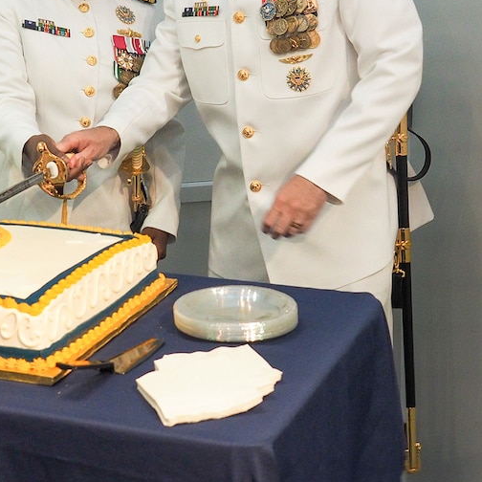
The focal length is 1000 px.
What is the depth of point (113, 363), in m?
1.377
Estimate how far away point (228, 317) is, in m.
1.529
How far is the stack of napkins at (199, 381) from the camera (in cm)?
128.3
